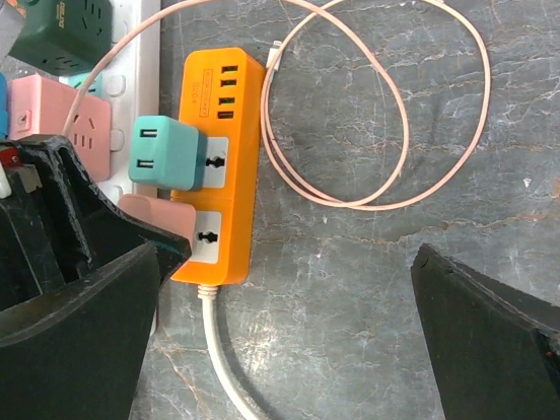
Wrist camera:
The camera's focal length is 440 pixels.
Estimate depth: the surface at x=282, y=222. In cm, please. ~30.3 cm
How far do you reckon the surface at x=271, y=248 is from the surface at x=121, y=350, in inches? ~7.6 in
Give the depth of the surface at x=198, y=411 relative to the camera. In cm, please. ~31.5 cm
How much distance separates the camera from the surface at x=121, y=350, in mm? ~115 mm
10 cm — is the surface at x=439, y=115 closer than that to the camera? no
